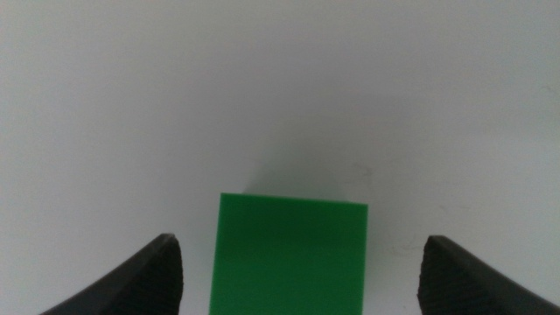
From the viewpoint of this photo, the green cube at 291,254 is 5.6 inches away.
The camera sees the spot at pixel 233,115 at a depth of 7.0 inches.
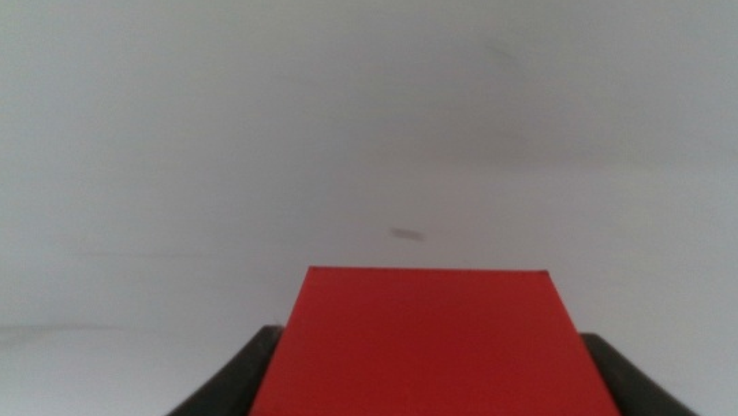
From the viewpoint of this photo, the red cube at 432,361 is 3.8 inches away.
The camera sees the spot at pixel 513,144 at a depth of 7.2 inches.
